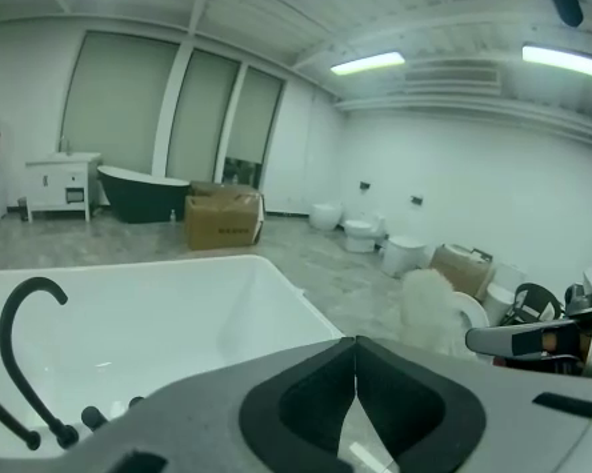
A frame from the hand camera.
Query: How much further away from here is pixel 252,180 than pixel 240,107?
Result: Approx. 0.63 meters
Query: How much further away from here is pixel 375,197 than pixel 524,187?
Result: Approx. 2.01 meters
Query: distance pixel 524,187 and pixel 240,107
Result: Approx. 4.52 meters
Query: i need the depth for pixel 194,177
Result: Approx. 3.40 meters
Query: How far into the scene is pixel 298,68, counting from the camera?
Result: Approx. 2.99 meters
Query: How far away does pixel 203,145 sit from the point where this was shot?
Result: Approx. 3.28 meters
